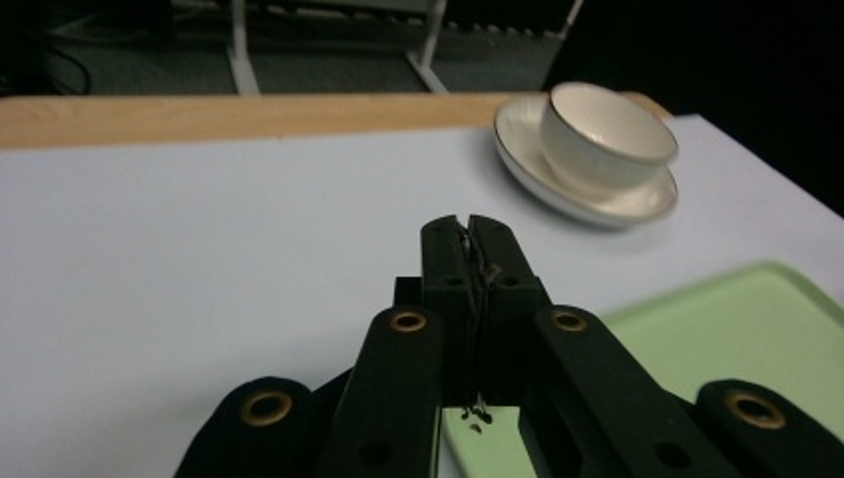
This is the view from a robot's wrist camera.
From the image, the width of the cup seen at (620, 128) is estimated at 10.2 cm.
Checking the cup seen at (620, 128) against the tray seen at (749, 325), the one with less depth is the tray.
